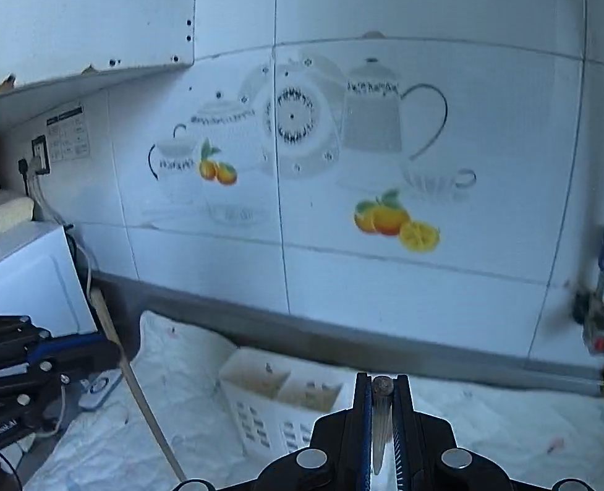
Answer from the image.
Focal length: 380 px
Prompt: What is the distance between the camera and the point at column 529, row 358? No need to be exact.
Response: Its depth is about 16 inches.

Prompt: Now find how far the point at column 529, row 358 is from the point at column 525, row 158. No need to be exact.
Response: 10 inches or so.

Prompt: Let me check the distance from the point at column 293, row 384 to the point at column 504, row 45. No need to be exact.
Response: Approximately 16 inches.

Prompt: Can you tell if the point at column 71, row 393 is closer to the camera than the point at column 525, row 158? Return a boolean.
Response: False

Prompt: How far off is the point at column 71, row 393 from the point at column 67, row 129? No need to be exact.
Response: 19 inches

